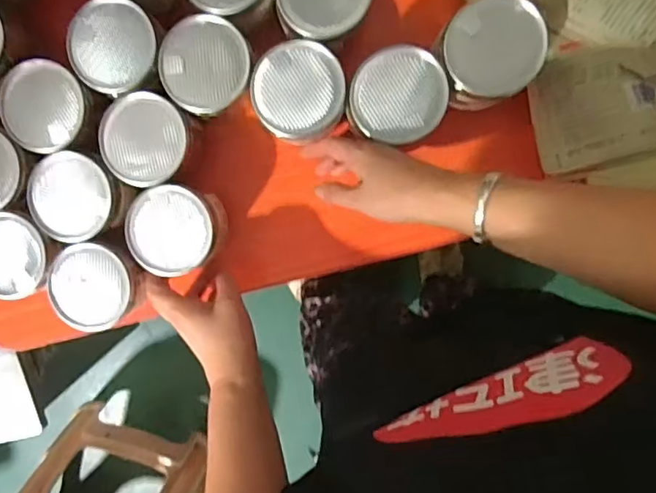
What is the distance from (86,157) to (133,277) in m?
0.12

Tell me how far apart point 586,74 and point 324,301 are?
2.631ft

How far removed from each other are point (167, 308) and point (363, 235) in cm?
20.6

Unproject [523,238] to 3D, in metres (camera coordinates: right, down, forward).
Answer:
(0.131, -0.006, 0.403)

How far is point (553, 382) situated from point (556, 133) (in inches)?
11.55

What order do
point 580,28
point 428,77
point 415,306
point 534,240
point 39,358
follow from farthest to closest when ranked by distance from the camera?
point 415,306 → point 39,358 → point 580,28 → point 428,77 → point 534,240

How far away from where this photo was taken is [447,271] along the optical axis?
128.4cm

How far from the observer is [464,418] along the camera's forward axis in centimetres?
31.3

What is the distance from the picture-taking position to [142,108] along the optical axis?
0.48m

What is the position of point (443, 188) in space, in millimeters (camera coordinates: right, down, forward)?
(84, -43, 429)

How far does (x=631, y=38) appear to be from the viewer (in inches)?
19.90

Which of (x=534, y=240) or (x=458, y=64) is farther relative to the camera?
(x=458, y=64)

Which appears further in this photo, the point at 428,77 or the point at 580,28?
the point at 580,28

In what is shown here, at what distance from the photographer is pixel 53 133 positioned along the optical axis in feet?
1.58

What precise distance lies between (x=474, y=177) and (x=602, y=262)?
0.331 feet

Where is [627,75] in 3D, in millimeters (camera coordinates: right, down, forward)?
(253, -147, 516)

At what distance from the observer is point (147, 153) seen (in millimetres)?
488

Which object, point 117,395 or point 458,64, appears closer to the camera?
point 458,64

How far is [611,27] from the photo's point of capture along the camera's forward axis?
51.0 cm

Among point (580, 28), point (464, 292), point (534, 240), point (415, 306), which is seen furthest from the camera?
point (415, 306)

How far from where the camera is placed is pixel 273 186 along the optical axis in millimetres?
573

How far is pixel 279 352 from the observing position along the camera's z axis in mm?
1345

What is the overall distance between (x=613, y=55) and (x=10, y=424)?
0.84 meters
